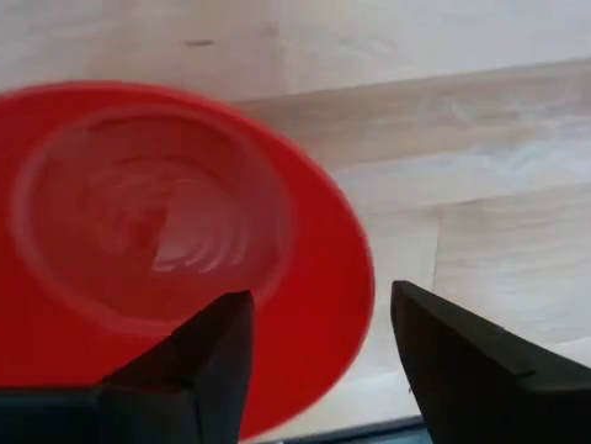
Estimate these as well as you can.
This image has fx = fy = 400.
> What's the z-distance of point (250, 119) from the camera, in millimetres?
approx. 117 millimetres
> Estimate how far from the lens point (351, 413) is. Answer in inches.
approx. 8.2 inches
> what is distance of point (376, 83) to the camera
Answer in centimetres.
approx. 11.8 centimetres
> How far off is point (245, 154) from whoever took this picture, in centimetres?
approx. 12.5 centimetres
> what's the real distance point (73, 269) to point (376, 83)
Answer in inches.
approx. 4.6 inches
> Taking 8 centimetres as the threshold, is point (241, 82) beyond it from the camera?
yes
